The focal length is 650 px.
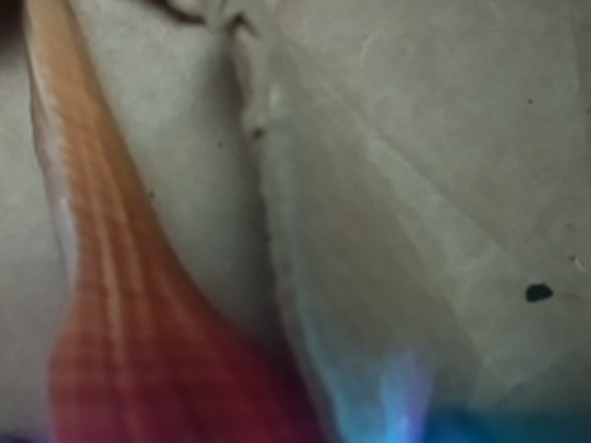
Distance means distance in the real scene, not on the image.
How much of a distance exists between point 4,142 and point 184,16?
2.2 centimetres

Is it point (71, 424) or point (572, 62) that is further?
point (572, 62)

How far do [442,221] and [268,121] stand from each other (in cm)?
2.3

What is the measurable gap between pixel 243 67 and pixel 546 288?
44 millimetres

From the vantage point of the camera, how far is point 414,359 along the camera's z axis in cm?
6.8

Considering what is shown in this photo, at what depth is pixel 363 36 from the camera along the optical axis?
0.237 feet

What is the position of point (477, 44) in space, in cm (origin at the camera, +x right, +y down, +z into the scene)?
(2.1, -2.0, 7.7)

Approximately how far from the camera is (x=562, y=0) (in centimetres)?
8.1

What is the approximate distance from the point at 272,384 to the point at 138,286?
16 millimetres

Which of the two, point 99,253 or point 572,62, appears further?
point 572,62

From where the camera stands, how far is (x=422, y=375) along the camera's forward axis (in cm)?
6.9

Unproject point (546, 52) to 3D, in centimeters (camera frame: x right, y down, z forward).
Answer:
(3.0, -2.0, 8.0)

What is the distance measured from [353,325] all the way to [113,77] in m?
0.034

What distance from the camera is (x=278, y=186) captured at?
6.5cm

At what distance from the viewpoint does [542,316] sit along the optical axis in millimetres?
79

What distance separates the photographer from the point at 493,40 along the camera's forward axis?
78mm

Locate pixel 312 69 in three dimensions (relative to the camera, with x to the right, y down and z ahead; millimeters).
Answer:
(2, -16, 70)

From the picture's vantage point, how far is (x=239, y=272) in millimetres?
65

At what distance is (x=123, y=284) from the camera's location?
0.188ft

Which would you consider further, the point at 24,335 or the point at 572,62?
the point at 572,62

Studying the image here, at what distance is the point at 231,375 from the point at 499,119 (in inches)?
1.69
